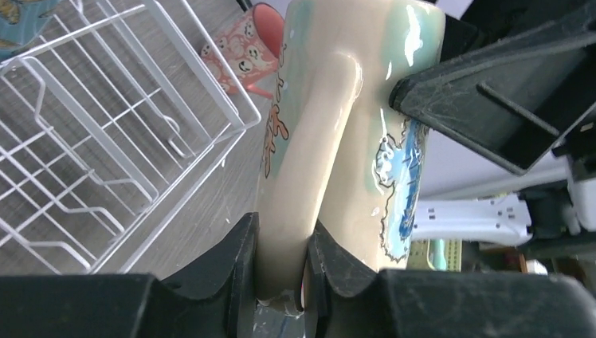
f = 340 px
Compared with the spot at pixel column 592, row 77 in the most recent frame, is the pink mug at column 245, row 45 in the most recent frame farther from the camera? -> Yes
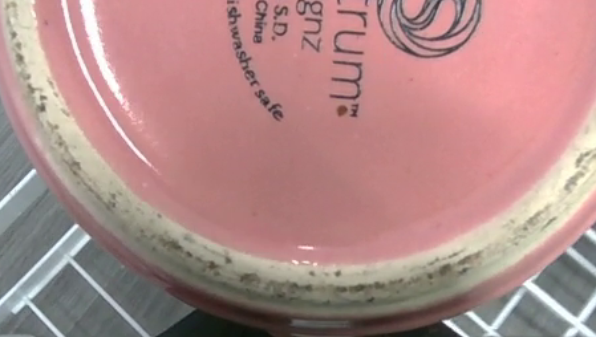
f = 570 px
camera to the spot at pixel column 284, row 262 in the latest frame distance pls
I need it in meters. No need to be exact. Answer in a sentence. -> The spot at pixel column 284, row 262 in the latest frame appears at a camera distance of 0.07 m.
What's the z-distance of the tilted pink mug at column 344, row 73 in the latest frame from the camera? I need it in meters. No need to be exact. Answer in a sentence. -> The depth of the tilted pink mug at column 344, row 73 in the latest frame is 0.07 m.
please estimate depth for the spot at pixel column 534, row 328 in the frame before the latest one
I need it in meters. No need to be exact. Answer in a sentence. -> From where the picture was taken, the spot at pixel column 534, row 328 in the frame before the latest one is about 0.03 m away.
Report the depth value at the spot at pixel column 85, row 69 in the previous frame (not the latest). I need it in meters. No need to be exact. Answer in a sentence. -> The distance from the camera to the spot at pixel column 85, row 69 in the previous frame (not the latest) comes out to 0.37 m.
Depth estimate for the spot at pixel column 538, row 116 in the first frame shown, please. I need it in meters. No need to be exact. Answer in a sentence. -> The spot at pixel column 538, row 116 in the first frame shown appears at a camera distance of 0.16 m.
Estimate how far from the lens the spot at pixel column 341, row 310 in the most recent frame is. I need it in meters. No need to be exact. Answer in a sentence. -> The image puts the spot at pixel column 341, row 310 in the most recent frame at a depth of 0.07 m.
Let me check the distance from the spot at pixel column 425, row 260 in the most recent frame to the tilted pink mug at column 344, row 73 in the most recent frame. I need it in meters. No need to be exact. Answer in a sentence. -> A string stretched from the spot at pixel column 425, row 260 in the most recent frame to the tilted pink mug at column 344, row 73 in the most recent frame would measure 0.02 m.
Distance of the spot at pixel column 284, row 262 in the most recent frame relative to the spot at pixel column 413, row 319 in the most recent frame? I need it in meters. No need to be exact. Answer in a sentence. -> The vector from the spot at pixel column 413, row 319 in the most recent frame to the spot at pixel column 284, row 262 in the most recent frame has a length of 0.02 m.
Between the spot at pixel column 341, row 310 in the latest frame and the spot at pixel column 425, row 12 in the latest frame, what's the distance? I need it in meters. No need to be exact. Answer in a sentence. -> The spot at pixel column 341, row 310 in the latest frame and the spot at pixel column 425, row 12 in the latest frame are 0.04 m apart.
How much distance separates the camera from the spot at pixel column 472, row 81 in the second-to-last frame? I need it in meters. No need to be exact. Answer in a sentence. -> The camera depth at the spot at pixel column 472, row 81 in the second-to-last frame is 0.14 m.
